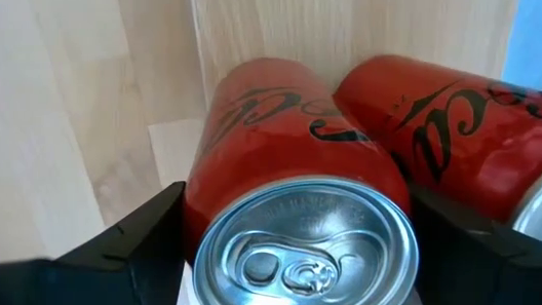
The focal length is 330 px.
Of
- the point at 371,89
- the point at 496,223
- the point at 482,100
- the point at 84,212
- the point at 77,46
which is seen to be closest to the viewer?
the point at 496,223

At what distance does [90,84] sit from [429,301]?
0.211m

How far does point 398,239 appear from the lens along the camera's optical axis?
0.271 feet

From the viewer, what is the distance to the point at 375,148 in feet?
0.290

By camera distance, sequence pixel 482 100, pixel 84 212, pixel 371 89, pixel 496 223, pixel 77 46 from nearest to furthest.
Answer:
pixel 496 223 < pixel 482 100 < pixel 371 89 < pixel 77 46 < pixel 84 212

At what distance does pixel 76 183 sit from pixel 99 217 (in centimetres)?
3.1

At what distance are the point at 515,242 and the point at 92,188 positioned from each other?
241 mm

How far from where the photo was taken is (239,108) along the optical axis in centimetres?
10.6

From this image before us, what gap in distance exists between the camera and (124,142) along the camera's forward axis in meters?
0.225

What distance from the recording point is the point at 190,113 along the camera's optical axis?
22.9 cm

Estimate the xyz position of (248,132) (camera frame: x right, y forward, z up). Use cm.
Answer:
(-0.6, 8.6, 0.5)

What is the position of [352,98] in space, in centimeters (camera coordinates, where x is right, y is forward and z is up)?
(4.2, 17.5, 2.8)

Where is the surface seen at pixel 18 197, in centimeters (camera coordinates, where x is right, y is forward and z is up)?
(-17.4, 22.1, -3.1)

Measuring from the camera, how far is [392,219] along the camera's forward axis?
0.263 ft

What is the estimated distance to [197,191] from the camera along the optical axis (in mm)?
83

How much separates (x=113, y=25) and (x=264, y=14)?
9.5 centimetres

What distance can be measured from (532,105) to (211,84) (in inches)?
5.45

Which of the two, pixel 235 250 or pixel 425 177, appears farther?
pixel 425 177

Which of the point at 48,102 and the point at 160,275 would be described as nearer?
the point at 160,275

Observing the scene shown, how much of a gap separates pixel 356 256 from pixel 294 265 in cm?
1.6

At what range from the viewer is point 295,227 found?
7.8 cm

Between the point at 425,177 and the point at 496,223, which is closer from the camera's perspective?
the point at 496,223

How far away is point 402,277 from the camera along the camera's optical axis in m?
0.087
